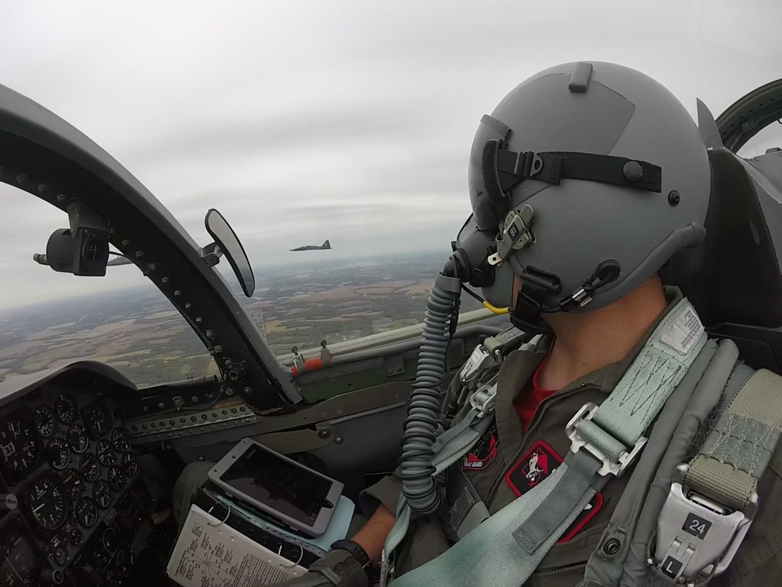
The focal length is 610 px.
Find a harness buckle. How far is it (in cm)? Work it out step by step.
Location: (596, 450)
Edge pixels: (570, 419), (627, 466)
Size in pixels = sqrt((627 - 570)**2 + (466 - 419)**2) = 74 px
Physical size ~ 7.4 cm
Distance from the camera = focal length * physical size / size in pixels = 610 * 7.4 / 74 = 61.0 cm
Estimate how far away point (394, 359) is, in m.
1.199
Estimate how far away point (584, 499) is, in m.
0.609
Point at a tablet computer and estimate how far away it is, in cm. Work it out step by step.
Location: (277, 487)
Edge pixels: (219, 460), (332, 512)
Size in pixels = sqrt((332 - 219)**2 + (512 - 460)**2) = 124 px
Physical size ~ 20.6 cm
Distance from the camera = focal length * physical size / size in pixels = 610 * 20.6 / 124 = 101.3 cm
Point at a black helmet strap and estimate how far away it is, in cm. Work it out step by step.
Location: (576, 169)
Edge pixels: (496, 164), (660, 173)
Size in pixels = sqrt((660 - 496)**2 + (173 - 164)**2) = 164 px
Physical size ~ 16.7 cm
Distance from the camera = focal length * physical size / size in pixels = 610 * 16.7 / 164 = 62.1 cm
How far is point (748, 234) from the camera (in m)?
0.699
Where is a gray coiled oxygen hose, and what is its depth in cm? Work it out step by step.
Location: (427, 396)
Edge pixels: (413, 511), (451, 260)
Size in pixels = sqrt((451 - 413)**2 + (511 - 260)**2) = 254 px
Physical size ~ 32.7 cm
Distance from the camera = focal length * physical size / size in pixels = 610 * 32.7 / 254 = 78.5 cm
